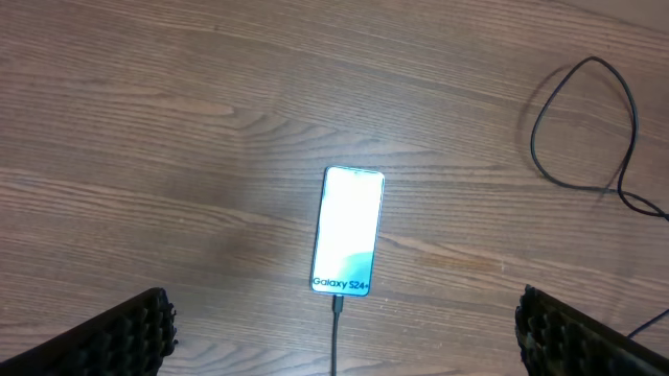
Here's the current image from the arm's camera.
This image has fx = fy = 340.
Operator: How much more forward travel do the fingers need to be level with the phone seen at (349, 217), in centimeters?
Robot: Around 29.6 cm forward.
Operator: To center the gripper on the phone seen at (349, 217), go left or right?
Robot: My answer: right.
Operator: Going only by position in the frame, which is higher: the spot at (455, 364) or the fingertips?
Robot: In the frame, the fingertips appear higher than the spot at (455, 364).
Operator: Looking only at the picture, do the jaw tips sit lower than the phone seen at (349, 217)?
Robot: Yes.
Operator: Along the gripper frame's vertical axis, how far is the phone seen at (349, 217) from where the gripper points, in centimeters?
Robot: Go 14.8 cm down.
